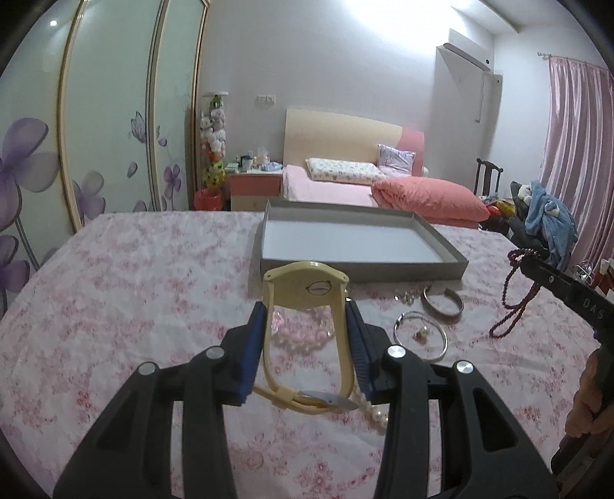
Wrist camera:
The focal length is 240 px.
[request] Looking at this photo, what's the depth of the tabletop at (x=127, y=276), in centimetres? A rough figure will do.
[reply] 26
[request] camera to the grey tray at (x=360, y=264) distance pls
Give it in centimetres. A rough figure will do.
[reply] 29
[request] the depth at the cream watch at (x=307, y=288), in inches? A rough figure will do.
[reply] 5
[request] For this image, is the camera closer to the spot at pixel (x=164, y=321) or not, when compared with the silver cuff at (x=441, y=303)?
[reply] yes
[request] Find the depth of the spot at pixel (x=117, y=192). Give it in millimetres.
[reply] 896
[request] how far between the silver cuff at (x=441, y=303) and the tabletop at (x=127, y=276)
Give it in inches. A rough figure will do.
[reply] 17
